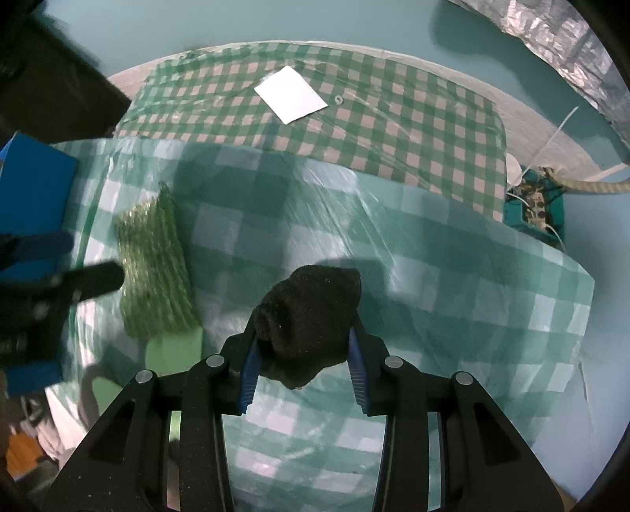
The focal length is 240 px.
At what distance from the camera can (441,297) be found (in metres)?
0.141

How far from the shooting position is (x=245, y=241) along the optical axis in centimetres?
15.7

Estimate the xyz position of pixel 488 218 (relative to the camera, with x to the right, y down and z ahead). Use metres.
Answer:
(0.135, -0.026, 0.140)

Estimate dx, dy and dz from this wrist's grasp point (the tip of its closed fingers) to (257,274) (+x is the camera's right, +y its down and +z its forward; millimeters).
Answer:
(-32, -24, 25)

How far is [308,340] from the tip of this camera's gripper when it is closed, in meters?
0.029

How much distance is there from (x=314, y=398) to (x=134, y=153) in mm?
258

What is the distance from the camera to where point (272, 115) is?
1.663 ft

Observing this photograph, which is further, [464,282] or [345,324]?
[464,282]

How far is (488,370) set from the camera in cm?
13.0

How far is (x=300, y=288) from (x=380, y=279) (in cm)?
6.0

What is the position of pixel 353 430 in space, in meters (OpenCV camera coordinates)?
(0.034, 0.126, 0.138)

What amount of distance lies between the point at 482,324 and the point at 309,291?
13.1 cm

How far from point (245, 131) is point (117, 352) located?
53.6 cm

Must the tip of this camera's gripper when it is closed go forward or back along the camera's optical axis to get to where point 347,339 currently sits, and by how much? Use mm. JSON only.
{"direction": "back", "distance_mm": 25}

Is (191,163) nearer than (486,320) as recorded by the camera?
No

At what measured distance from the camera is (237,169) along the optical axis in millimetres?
161

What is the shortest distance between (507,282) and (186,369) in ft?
0.796

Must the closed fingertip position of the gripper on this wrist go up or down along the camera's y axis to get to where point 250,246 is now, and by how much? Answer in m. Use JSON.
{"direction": "up", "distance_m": 0.042}

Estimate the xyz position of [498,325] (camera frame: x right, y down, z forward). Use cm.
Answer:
(14.4, 5.3, 13.3)

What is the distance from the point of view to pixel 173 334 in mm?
143

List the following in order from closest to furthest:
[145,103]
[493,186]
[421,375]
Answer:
[421,375]
[493,186]
[145,103]

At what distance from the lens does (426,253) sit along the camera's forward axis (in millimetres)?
144

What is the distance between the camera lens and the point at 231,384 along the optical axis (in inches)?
2.83

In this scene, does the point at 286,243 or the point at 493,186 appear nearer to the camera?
the point at 286,243

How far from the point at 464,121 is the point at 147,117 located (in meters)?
0.936

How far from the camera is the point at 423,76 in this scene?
0.461 m

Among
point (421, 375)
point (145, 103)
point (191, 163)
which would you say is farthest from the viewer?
point (145, 103)
